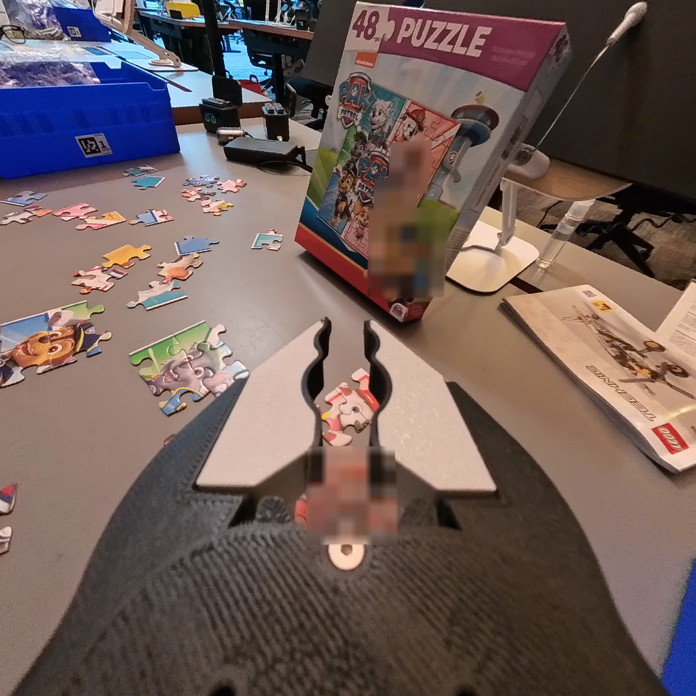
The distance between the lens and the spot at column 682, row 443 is 0.221 metres.
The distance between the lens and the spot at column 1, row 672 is 0.131 metres.
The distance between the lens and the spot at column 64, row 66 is 0.519 metres.
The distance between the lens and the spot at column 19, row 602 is 0.146 metres.
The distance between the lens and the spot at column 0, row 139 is 0.408 metres.
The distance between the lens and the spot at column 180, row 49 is 3.453 metres.
